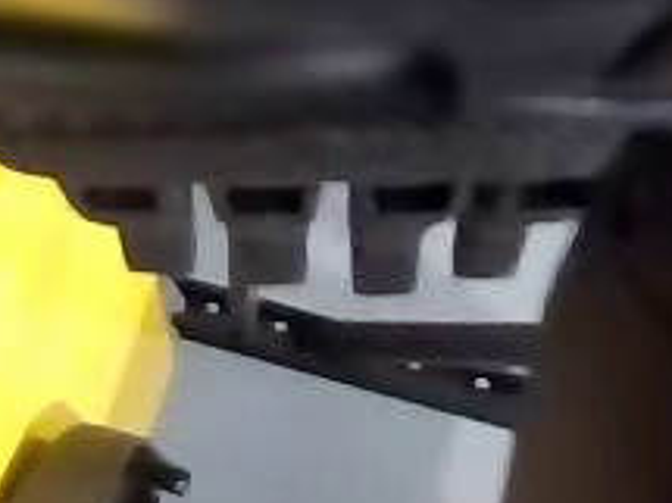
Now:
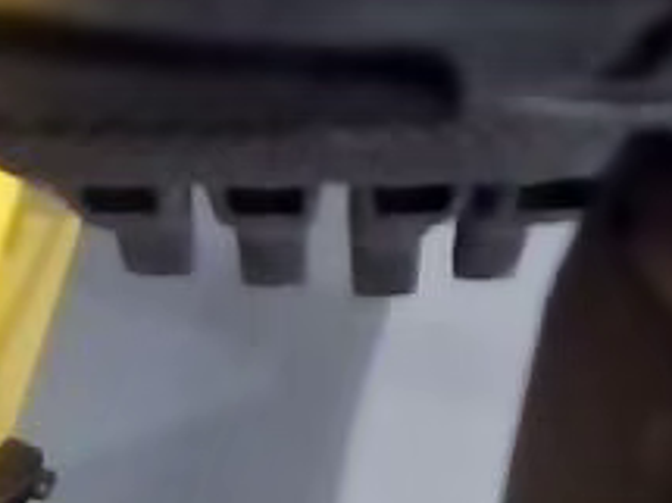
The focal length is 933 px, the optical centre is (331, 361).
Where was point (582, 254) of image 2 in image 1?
on the gripper
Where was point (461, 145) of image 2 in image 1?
on the gripper
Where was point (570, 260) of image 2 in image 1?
on the gripper
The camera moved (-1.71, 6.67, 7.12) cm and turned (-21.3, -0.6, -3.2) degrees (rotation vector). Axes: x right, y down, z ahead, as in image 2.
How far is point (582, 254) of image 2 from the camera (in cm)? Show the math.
Match in image 1: it moves with the camera, so can't triangulate
Depth ≈ 6.1 cm
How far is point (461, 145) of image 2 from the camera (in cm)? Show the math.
Match in image 1: it moves with the camera, so can't triangulate
Depth ≈ 7.0 cm
